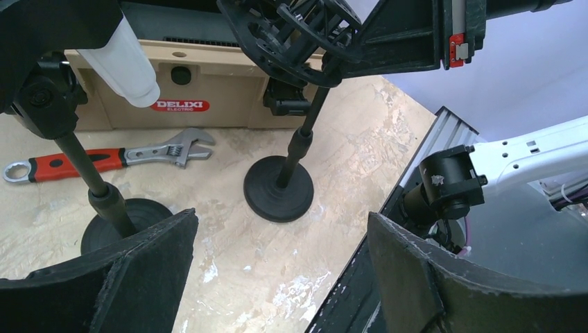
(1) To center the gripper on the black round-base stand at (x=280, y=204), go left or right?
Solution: Left!
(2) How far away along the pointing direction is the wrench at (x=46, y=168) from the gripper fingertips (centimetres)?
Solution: Roughly 17.1 cm.
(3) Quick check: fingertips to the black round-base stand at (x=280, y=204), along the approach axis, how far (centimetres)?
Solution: The black round-base stand at (x=280, y=204) is 17.5 cm ahead.
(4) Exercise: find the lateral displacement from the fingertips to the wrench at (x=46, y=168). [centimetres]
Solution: My estimate is 31.3 cm to the left.
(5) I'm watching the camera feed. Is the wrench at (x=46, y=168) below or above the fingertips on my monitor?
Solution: The wrench at (x=46, y=168) appears above the fingertips in the photo.
